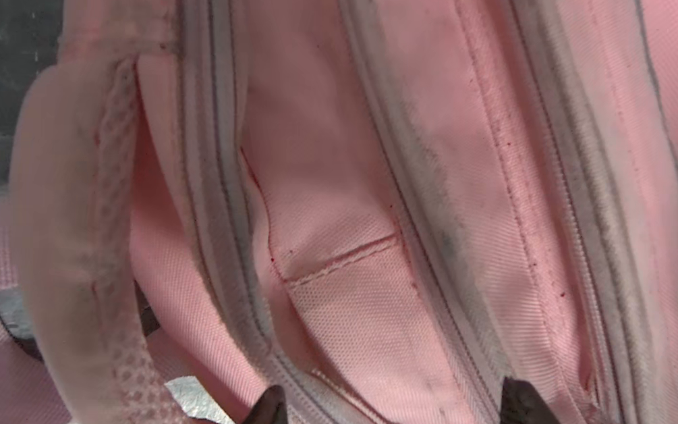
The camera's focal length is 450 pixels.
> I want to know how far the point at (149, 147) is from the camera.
Around 105 mm
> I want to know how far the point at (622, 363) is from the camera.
Around 109 mm
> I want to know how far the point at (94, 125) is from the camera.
Around 98 mm
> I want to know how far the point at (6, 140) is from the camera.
Around 149 mm
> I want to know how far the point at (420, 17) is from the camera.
Around 92 mm
